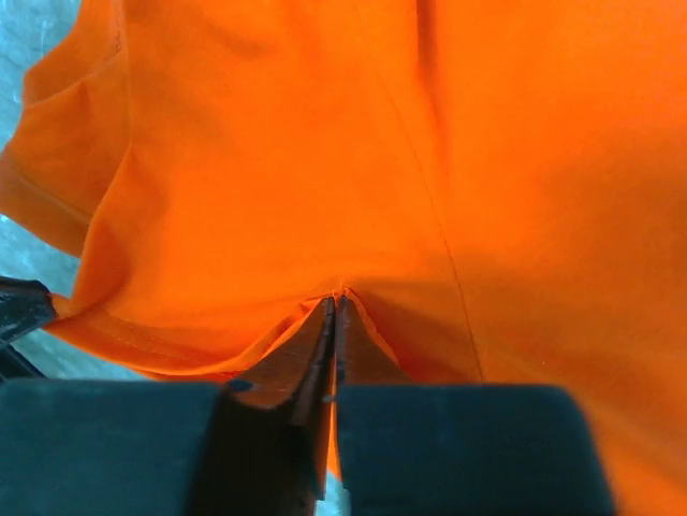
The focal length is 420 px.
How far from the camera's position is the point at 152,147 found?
0.160m

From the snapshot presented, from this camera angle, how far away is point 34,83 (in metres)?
0.174

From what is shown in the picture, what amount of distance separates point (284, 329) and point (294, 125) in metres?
0.073

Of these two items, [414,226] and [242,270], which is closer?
[414,226]

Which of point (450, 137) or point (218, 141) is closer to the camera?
point (450, 137)

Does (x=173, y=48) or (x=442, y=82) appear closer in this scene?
(x=442, y=82)

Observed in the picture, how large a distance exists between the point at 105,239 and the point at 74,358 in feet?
0.488

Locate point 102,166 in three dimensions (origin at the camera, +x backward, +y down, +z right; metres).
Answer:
(-0.168, -0.036, -0.100)

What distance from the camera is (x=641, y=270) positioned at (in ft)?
0.368

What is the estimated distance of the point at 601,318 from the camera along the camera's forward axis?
0.119 meters

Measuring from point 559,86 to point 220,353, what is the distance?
5.77 inches

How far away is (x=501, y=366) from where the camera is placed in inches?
5.25

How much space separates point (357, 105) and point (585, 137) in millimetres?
64

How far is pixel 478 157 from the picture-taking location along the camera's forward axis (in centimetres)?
11.8

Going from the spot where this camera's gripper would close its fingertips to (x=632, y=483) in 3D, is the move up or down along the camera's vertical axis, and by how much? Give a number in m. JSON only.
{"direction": "down", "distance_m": 0.053}

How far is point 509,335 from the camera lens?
129 millimetres

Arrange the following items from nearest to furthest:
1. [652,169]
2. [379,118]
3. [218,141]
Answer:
[652,169] → [379,118] → [218,141]

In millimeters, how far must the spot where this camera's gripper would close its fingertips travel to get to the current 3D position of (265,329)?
31

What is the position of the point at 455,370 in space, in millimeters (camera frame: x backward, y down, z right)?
(-141, 38, 35)

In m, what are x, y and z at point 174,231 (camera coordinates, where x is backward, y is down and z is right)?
(-0.166, -0.010, -0.070)

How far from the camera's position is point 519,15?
105mm

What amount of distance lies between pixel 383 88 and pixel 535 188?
2.04 inches

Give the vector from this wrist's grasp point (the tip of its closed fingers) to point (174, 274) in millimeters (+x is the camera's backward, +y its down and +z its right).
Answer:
(-18, -11, -65)

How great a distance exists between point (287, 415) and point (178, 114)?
13.8cm

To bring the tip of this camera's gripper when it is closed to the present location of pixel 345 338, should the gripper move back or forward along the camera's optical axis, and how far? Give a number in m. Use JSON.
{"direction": "back", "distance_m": 0.046}

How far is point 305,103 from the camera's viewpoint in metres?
0.135

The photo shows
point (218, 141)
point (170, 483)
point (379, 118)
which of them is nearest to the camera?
point (170, 483)
